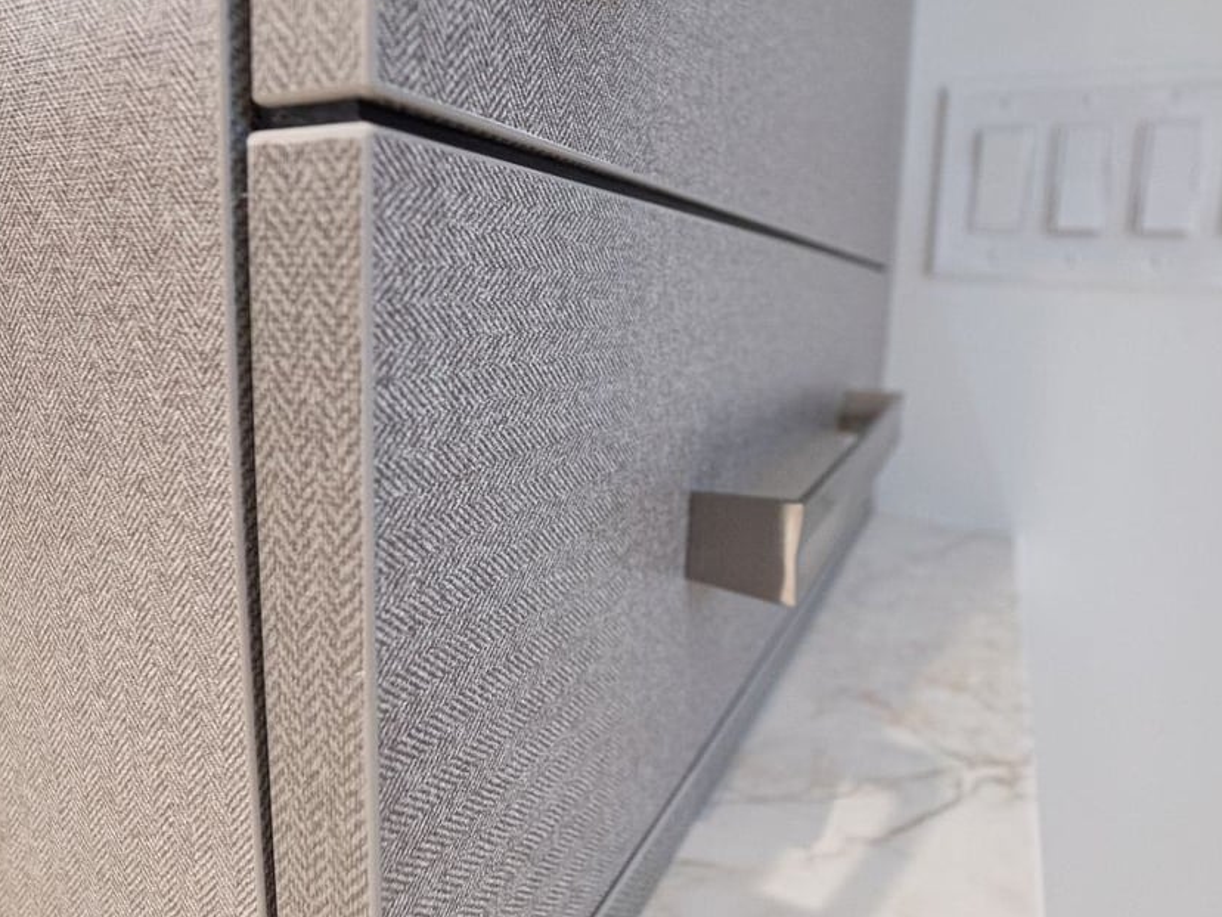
foreground pick, the light switch plate at (1147, 177) vs the brushed metal drawer pull at (793, 523) - The brushed metal drawer pull.
Euclidean the brushed metal drawer pull at (793, 523)–the light switch plate at (1147, 177) - 386 mm.
